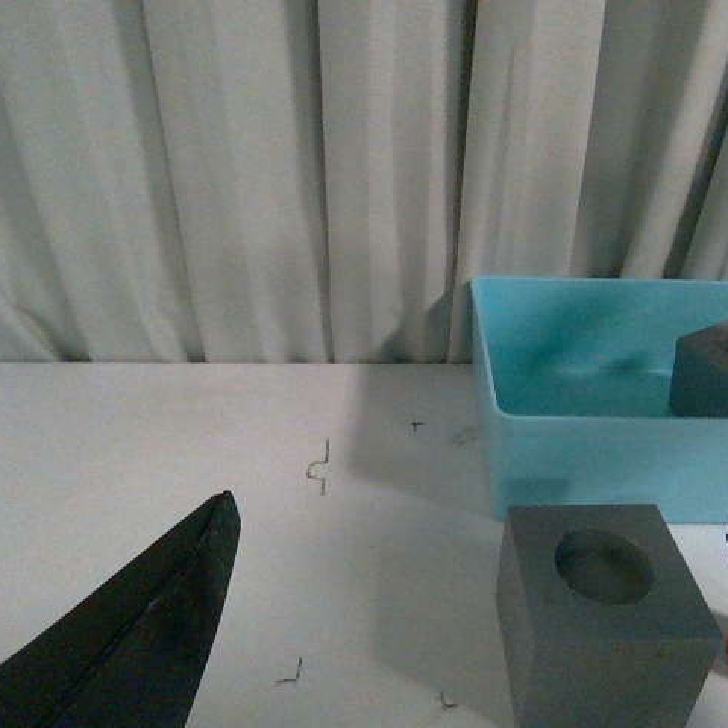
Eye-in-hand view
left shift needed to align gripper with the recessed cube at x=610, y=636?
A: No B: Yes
A: No

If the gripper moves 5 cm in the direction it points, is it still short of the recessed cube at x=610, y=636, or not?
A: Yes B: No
A: Yes

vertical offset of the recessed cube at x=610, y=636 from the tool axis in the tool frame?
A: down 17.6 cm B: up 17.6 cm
A: down 17.6 cm

